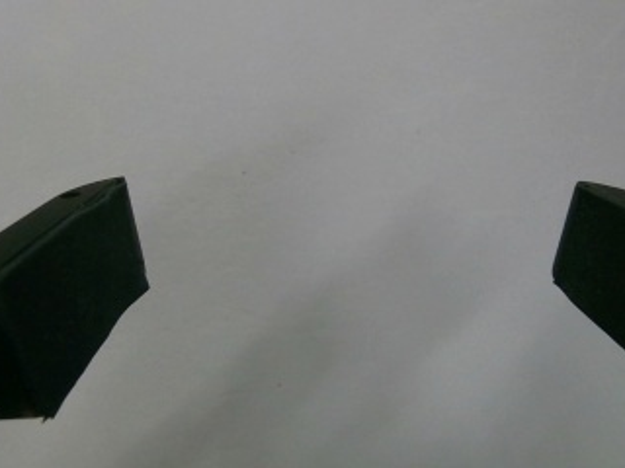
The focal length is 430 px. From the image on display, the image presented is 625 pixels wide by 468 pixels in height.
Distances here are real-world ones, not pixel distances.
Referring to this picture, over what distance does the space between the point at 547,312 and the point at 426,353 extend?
0.048 metres

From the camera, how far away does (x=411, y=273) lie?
0.160 metres

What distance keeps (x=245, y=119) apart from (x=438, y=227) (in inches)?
3.88

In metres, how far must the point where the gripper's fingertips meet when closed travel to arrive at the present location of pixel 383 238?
0.063

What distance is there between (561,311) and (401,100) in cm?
11.3

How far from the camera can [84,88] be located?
0.205m

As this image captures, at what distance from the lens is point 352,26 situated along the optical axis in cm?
22.0

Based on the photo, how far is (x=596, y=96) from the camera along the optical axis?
0.195 m

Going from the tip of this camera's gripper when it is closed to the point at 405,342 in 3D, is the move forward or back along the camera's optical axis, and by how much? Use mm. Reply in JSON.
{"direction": "forward", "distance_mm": 41}

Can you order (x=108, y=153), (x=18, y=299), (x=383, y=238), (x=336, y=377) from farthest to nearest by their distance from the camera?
(x=108, y=153) > (x=383, y=238) > (x=336, y=377) > (x=18, y=299)

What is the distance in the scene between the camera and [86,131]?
0.635 ft

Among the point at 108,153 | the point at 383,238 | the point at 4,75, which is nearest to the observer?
the point at 383,238

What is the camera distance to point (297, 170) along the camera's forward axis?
0.181m

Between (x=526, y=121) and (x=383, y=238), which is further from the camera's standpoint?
(x=526, y=121)

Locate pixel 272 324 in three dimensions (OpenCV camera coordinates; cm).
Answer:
(-1.4, 3.3, 15.3)

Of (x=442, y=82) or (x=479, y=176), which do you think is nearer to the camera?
(x=479, y=176)

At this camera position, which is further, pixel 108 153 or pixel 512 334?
pixel 108 153

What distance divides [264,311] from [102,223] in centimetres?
8.4

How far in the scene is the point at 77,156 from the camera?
18.8 centimetres

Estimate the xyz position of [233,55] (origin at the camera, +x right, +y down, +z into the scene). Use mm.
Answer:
(-39, -89, 212)

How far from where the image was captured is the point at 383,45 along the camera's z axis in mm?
213

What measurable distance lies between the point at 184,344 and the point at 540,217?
14.6 centimetres

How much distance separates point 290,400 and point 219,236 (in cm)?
6.8

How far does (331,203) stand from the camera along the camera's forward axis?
17.4 cm

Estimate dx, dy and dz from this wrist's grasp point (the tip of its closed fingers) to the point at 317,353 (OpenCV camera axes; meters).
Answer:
(-0.006, 0.046, 0.040)

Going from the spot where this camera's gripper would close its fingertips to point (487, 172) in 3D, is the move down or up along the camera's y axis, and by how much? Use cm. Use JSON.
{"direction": "up", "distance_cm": 2.2}

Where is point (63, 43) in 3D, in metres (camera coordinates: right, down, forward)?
(-0.127, -0.097, 0.219)
